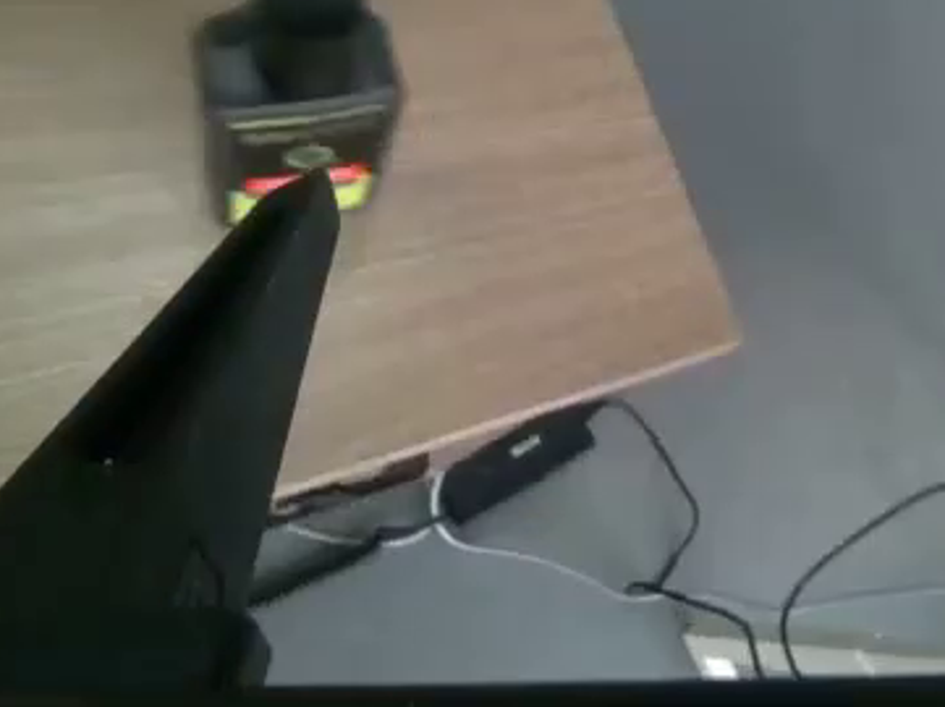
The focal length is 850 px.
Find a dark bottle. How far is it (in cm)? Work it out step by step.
Position in the image: (291, 87)
Opposite edges: (199, 94), (400, 73)
Size in pixels = √((400 − 199)² + (94 − 73)²) = 202 px
Actual size ≈ 6.1 cm
Depth = focal length × actual size ÷ size in pixels = 850 × 6.1 ÷ 202 = 25.7 cm
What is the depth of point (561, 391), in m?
0.38
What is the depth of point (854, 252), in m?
1.47
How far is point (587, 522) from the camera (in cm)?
112.0
